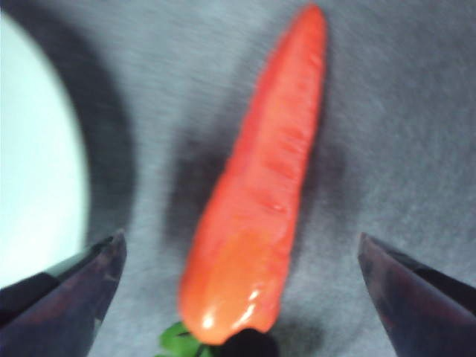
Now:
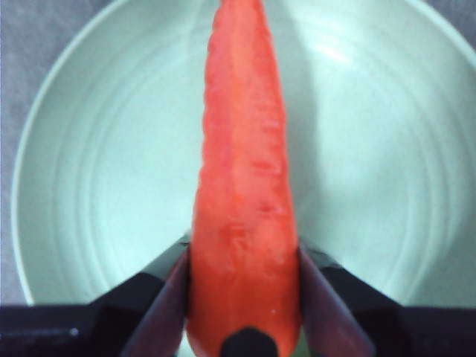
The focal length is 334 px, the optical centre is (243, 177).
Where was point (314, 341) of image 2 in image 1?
on the gripper
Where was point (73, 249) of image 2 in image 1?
out of view
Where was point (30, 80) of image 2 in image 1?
out of view
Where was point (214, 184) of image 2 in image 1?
moved
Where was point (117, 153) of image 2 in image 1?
out of view
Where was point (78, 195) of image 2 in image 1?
out of view
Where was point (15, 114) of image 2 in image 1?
out of view
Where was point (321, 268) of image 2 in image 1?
on the gripper
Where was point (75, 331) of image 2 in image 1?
on the gripper
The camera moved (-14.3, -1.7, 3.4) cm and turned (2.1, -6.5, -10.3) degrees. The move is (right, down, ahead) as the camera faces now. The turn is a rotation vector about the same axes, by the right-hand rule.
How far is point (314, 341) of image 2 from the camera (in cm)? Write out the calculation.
Same point in image 1: it moves with the camera, so can't triangulate
Estimated depth ≈ 10.4 cm
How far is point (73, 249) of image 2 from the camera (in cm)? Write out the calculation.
Same point in image 1: out of view, so can't triangulate
Estimated depth ≈ 16.5 cm
